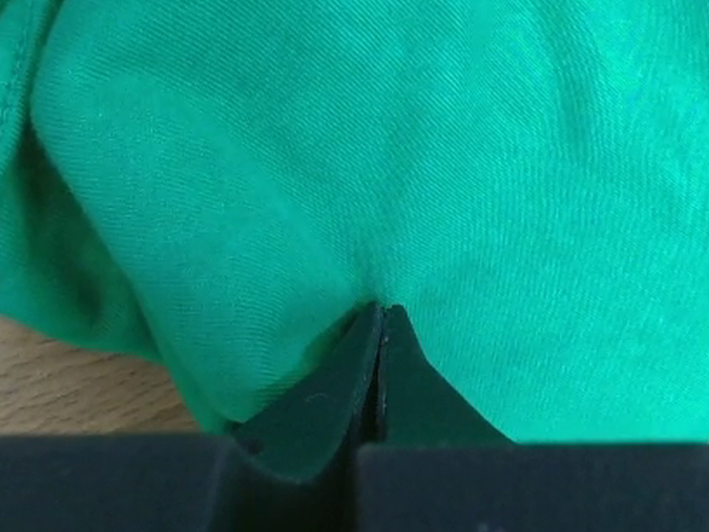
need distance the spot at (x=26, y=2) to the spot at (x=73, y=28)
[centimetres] 0.8 cm or so.
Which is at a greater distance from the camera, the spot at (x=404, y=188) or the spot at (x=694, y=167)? The spot at (x=694, y=167) is deeper.
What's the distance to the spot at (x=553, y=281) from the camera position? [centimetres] Close to 17.7 cm.
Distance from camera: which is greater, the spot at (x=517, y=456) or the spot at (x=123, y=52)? That's the spot at (x=123, y=52).
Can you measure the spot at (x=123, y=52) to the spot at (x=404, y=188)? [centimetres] Roughly 6.4 cm.
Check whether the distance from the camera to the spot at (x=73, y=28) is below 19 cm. Yes
